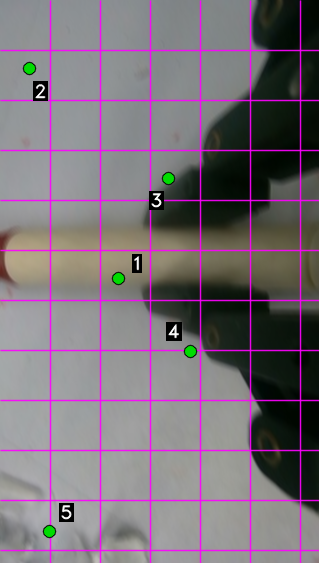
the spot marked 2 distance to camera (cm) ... 14
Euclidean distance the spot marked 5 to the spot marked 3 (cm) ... 16
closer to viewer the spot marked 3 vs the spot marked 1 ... spot marked 1
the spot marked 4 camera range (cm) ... 11
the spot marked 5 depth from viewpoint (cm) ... 13
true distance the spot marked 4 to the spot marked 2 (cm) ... 15
